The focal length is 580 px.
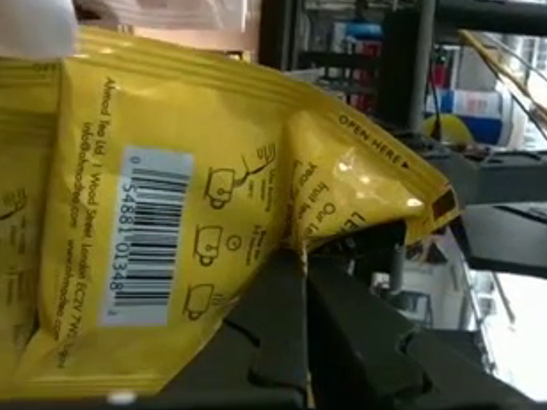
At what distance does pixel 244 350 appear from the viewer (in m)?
0.069

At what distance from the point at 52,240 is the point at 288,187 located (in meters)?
0.040

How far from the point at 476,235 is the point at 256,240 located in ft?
2.683

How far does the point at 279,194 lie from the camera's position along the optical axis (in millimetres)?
98

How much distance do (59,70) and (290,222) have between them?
1.76 inches

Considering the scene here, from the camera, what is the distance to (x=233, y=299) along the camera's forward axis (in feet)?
0.338

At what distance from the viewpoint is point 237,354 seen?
68 millimetres

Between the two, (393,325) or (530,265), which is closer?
(393,325)

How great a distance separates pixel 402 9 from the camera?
2.658ft

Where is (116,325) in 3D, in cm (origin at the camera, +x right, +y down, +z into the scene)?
(-2.7, 2.1, 9.8)

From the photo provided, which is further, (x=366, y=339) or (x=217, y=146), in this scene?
(x=217, y=146)

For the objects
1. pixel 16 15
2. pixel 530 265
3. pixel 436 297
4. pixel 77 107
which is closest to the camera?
pixel 16 15

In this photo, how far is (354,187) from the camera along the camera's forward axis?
95mm

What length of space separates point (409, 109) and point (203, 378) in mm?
805

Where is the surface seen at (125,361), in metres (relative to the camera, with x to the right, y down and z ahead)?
(-0.026, 0.027, 0.101)

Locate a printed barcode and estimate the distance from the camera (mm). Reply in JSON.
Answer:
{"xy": [157, 238], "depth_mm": 95}

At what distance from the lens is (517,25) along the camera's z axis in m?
0.849

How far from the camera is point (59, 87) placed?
0.285ft
